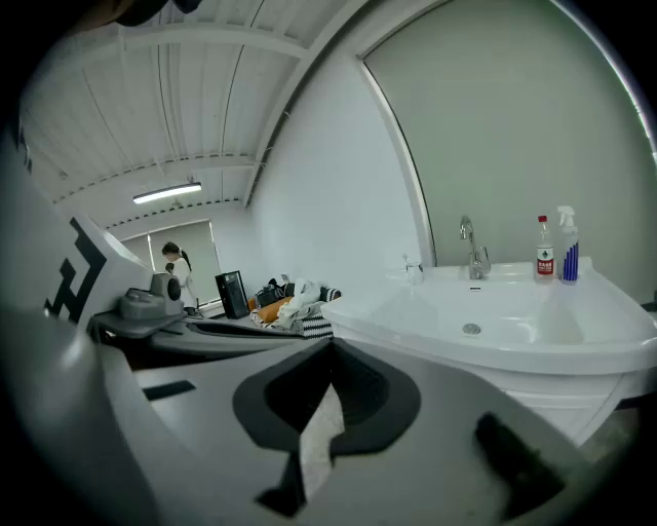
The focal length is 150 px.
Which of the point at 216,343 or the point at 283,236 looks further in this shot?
the point at 283,236

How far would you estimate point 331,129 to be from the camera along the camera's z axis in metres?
1.004

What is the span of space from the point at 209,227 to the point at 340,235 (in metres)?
3.628

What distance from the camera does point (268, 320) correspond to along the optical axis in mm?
1512

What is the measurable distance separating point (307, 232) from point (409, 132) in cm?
121.9

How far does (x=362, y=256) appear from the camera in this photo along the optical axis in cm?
104.6

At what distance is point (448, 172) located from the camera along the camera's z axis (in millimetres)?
639

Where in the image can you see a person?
(176,270)

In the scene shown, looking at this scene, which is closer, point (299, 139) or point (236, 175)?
point (299, 139)

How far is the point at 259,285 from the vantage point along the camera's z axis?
3518 mm

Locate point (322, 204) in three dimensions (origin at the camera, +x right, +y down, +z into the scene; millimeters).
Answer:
(-63, -487, 1279)

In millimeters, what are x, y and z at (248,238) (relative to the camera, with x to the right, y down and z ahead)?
(-1985, -562, 3515)

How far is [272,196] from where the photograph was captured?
2175mm

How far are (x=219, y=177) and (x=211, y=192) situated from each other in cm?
63.0

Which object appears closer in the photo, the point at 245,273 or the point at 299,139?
the point at 299,139

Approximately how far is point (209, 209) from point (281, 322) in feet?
11.988

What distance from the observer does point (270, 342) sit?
8.6 centimetres

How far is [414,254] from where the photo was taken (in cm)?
75.3
